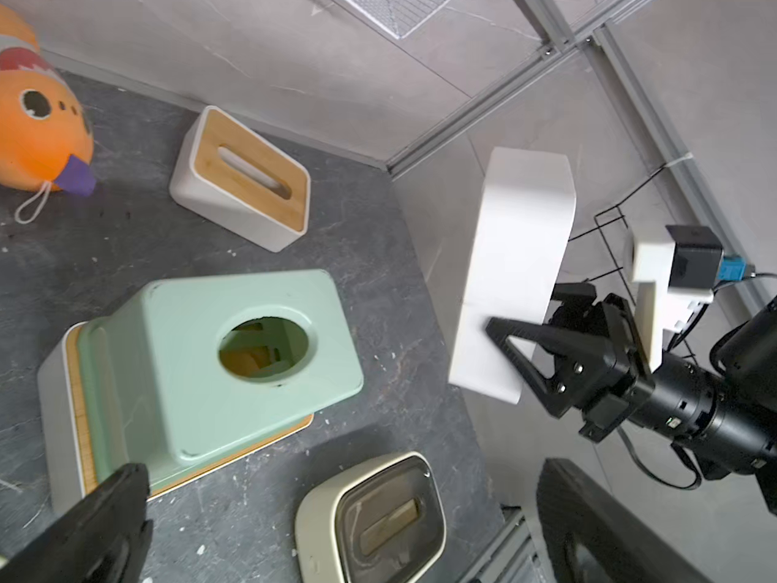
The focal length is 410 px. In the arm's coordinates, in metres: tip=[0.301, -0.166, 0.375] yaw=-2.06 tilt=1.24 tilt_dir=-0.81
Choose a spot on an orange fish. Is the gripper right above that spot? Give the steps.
Orange fish: pixel (15, 124)
Spot straight below the gripper: (19, 557)
Gap right in the image ~ -0.129 m
Gap up in the image ~ 0.266 m
Image right, in the arm's axes = (cos(yaw), sin(yaw)) = (cos(-2.06), sin(-2.06)) = (-0.470, -0.883)
Image up, in the arm's axes = (-sin(yaw), cos(yaw)) = (0.883, -0.470)
Move = gap right * image right + gap up * image up = -0.129 * (-0.470, -0.883) + 0.266 * (0.883, -0.470) = (0.296, -0.011) m
New position = tip + move = (0.301, -0.166) + (0.296, -0.011) = (0.597, -0.177) m
Distance to move = sqrt(0.296**2 + (-0.011)**2) = 0.296 m
Lined up (within 0.02 m)? 0.296 >= 0.02, so no
